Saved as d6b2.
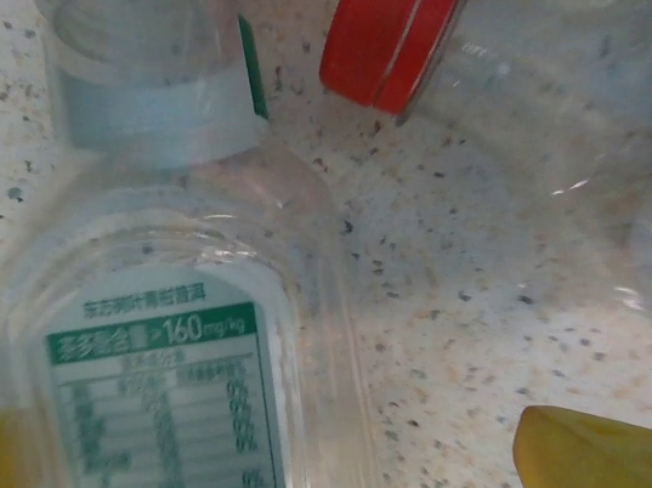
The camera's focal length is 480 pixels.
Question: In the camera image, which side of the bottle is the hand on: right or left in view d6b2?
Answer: Right

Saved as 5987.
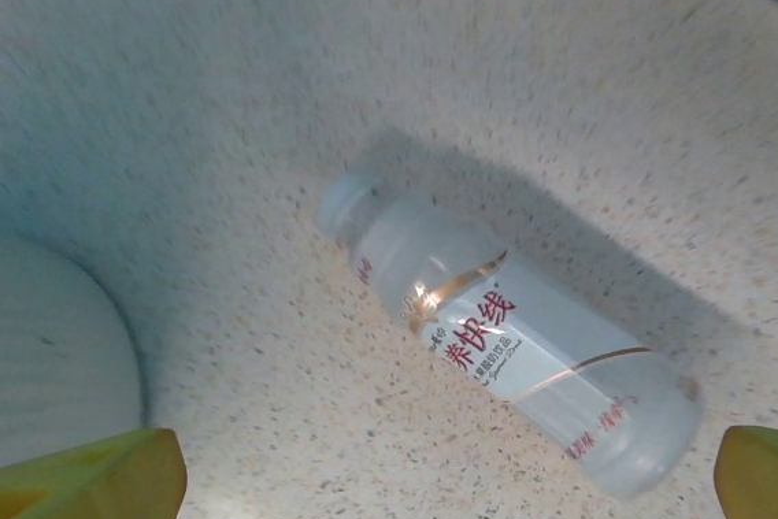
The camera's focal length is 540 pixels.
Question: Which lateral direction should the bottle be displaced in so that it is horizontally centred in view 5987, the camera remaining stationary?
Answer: Left

